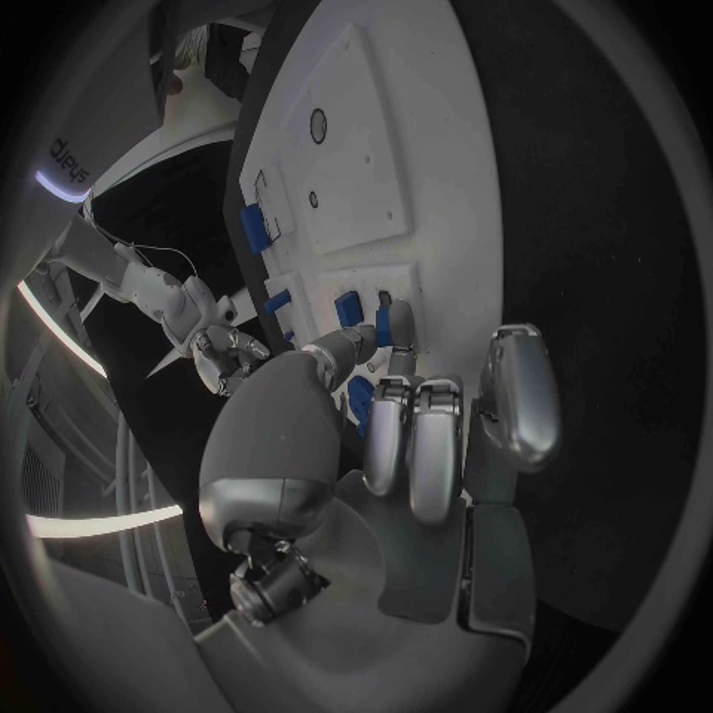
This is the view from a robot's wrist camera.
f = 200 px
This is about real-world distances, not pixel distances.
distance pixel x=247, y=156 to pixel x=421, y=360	34 cm
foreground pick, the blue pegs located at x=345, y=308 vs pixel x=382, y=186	pixel x=382, y=186
